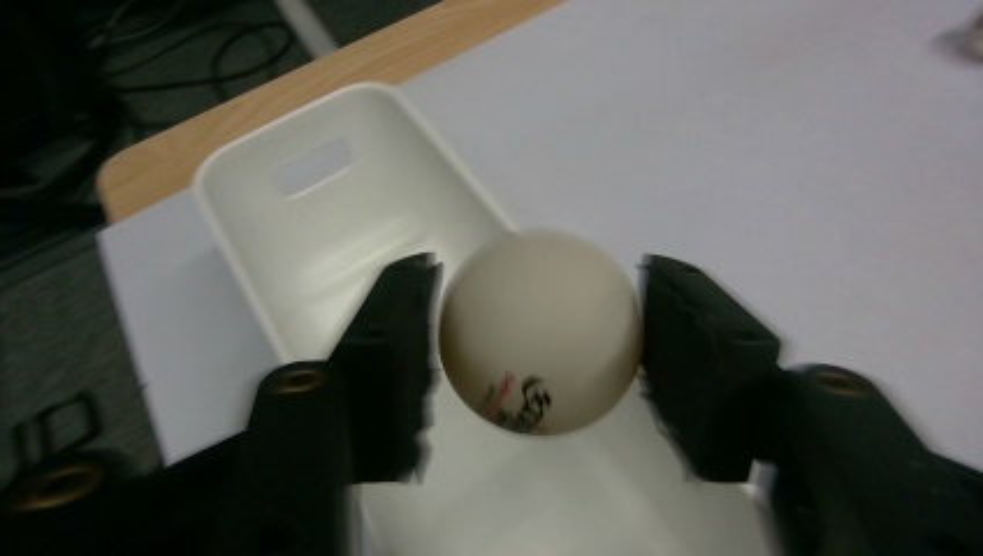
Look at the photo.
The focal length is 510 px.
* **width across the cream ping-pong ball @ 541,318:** 37 mm
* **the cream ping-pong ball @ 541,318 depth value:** 90 mm
